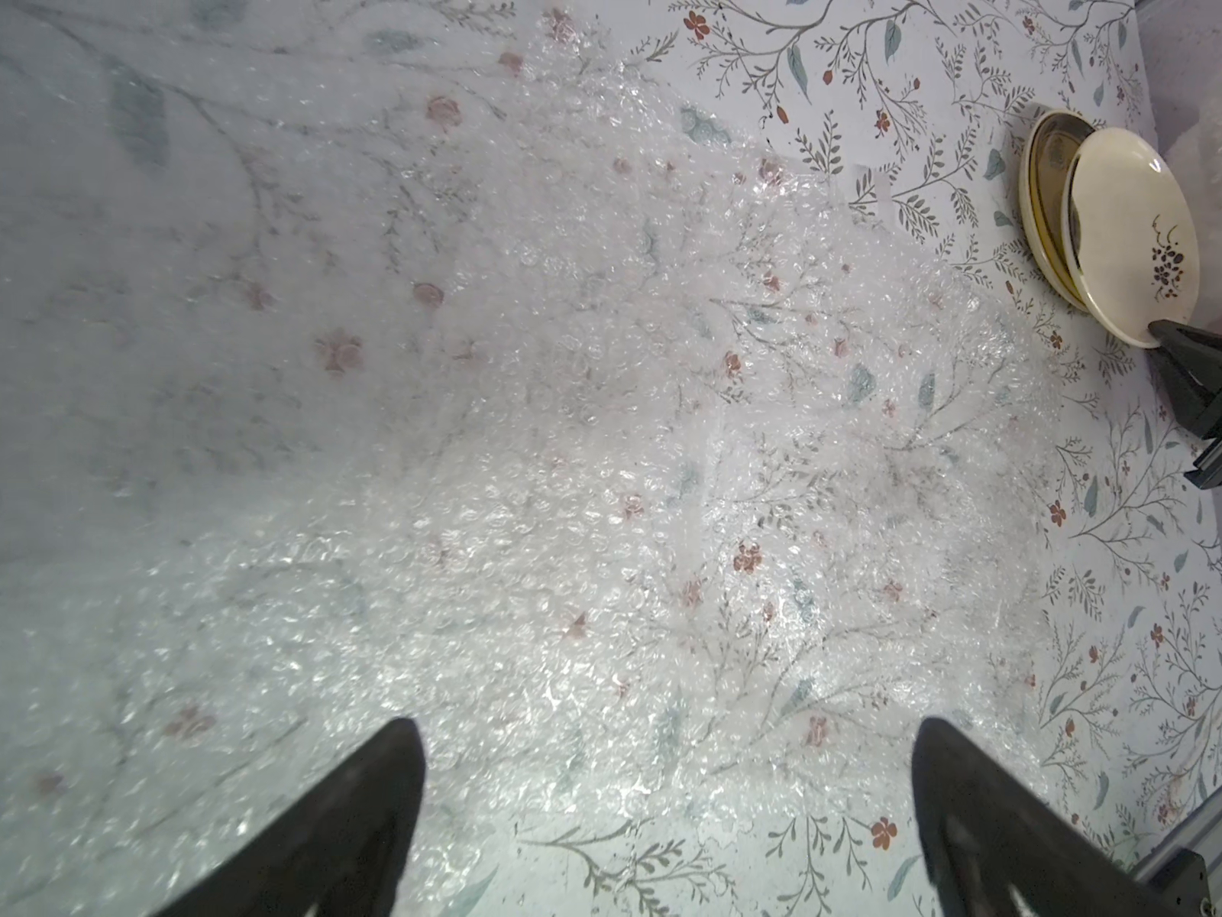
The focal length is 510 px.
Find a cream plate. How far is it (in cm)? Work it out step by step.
Pixel: (1130, 243)
Endpoints: (1109, 128), (1148, 347)
Size in the image = √((1148 − 1109)² + (347 − 128)²) = 222 px
True size ≈ 16.1 cm
Distance = focal length × true size / size in the image = 510 × 16.1 / 222 = 37.0 cm
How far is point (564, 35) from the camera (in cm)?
23.5
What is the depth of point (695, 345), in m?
0.251
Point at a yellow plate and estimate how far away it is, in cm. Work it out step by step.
Pixel: (1058, 131)
Endpoints: (1050, 282), (1058, 109)
Size in the image = √((1058 − 1050)² + (282 − 109)²) = 173 px
True size ≈ 13.2 cm
Distance = focal length × true size / size in the image = 510 × 13.2 / 173 = 38.9 cm
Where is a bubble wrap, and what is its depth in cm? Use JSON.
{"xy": [631, 526], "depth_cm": 23.0}
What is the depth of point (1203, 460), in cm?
33.1
